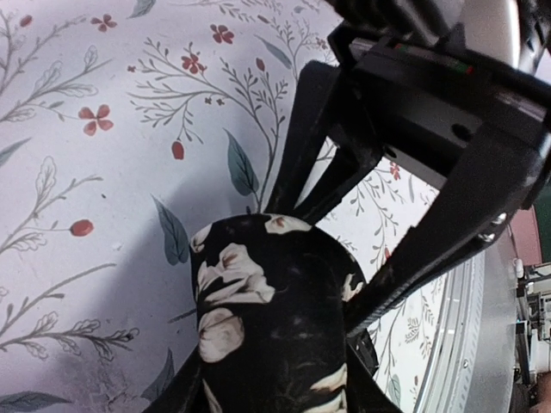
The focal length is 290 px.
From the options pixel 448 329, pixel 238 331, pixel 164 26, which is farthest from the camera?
pixel 448 329

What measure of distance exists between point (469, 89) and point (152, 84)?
0.395 feet

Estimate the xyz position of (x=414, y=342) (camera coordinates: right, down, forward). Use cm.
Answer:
(10.5, 10.5, 18.4)

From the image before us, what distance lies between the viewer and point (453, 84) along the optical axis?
0.072 metres

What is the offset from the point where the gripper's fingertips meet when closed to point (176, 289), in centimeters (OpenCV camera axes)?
(-3.5, -2.0, 0.5)

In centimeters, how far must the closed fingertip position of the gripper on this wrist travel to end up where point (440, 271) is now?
6.7

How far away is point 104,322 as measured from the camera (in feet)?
0.261

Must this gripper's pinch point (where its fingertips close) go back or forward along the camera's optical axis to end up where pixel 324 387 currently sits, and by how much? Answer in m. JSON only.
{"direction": "back", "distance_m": 0.039}

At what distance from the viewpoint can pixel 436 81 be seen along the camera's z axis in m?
0.075

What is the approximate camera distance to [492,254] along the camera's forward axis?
0.410m

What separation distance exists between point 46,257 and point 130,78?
0.260ft

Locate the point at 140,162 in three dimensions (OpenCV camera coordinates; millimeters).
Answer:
(-50, -15, 103)

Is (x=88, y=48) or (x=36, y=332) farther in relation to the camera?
(x=88, y=48)

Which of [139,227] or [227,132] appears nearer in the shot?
[139,227]

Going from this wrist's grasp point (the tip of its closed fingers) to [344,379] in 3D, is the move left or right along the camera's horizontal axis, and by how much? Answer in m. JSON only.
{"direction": "right", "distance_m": 0.017}

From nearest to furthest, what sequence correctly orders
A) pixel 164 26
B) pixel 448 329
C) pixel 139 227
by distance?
pixel 139 227, pixel 164 26, pixel 448 329

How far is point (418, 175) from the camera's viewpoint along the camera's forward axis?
0.425 ft

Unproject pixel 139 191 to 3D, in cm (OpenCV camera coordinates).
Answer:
(-4.8, -0.4, 10.0)

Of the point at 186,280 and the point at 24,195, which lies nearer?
the point at 24,195

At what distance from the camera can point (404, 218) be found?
0.216 meters

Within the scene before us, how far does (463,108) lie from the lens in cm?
6.8

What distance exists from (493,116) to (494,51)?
0.081 feet

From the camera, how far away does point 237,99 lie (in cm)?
14.2

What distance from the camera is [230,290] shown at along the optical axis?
67 mm

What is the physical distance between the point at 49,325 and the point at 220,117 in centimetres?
11.1

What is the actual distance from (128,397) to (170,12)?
17.8 centimetres

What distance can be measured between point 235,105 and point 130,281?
95mm
